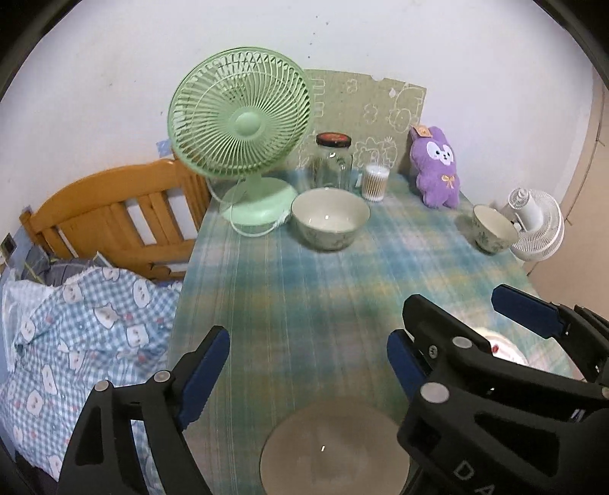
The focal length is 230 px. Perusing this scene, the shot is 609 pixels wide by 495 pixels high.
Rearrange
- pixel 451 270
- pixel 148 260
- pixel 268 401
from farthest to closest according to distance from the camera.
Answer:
pixel 148 260 > pixel 451 270 > pixel 268 401

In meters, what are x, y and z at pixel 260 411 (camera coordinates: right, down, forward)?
(-0.053, 0.164, 0.223)

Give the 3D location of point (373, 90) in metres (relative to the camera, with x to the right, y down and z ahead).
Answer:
(0.157, -0.410, 0.418)

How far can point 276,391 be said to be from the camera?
9.46 inches

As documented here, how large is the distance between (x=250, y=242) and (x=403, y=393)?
336mm

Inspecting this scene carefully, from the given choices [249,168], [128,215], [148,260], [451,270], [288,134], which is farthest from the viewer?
[148,260]

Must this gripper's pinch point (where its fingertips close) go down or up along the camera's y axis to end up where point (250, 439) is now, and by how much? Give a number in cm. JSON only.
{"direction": "down", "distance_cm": 15.5}

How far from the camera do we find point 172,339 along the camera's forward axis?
0.28 m

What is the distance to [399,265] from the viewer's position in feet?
1.22

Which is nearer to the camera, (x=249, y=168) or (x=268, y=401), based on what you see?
(x=268, y=401)

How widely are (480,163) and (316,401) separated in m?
0.82

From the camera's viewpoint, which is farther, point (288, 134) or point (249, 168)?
point (249, 168)

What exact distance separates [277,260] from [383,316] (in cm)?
18.6

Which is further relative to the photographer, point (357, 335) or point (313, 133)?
point (313, 133)

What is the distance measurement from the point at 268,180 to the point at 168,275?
0.53 meters

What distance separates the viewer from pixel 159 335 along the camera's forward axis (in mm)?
504

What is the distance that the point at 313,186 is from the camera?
0.50m

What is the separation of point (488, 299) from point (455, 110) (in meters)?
0.51

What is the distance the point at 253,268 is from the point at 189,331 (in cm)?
14.0

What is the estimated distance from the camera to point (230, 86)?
221 mm

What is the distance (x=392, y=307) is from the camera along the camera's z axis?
1.045 ft

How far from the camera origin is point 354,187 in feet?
1.77

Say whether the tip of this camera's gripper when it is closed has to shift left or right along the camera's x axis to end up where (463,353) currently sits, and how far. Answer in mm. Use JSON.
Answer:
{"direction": "right", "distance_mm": 49}

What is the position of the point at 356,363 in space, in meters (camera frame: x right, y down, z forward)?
(0.061, 0.119, 0.264)

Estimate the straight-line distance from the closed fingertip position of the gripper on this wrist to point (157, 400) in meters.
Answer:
0.09

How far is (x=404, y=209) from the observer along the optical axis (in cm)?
48.5

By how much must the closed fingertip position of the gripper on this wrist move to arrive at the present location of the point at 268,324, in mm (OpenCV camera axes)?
(-51, 43, 170)
